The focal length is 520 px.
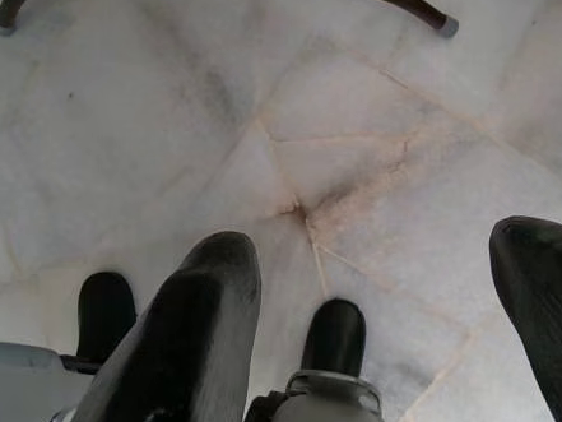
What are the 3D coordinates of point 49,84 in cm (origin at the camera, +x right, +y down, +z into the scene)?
(-31.3, -17.2, 72.1)

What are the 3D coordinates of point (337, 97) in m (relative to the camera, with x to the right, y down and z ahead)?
(0.073, -0.147, 0.662)

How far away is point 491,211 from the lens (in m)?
0.620

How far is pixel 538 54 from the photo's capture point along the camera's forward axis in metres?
0.631

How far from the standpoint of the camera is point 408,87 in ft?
2.133

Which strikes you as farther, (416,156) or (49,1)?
(49,1)

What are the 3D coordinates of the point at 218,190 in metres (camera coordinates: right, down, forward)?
(-0.079, -0.026, 0.671)

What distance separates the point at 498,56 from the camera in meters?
0.638

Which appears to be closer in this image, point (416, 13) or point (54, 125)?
point (416, 13)

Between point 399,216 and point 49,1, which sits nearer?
point 399,216

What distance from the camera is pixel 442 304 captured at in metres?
0.616

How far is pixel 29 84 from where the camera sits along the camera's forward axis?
0.725 meters

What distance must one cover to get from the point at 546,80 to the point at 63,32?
65.1 centimetres

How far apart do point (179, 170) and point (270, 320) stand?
22.6 cm

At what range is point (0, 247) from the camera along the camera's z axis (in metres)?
0.700

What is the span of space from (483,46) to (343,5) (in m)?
0.192

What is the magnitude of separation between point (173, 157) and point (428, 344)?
1.306 ft

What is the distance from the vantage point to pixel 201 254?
0.088 m

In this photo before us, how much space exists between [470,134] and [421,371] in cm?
29.9

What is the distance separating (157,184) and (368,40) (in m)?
0.334

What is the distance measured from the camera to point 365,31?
66.4 centimetres
